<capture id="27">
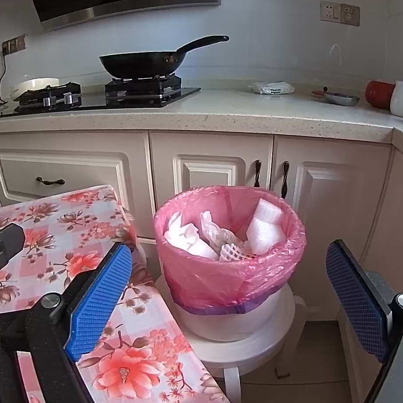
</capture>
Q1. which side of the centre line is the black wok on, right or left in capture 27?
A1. left

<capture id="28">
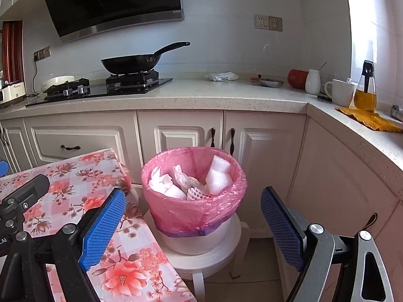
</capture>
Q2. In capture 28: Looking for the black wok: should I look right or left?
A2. left

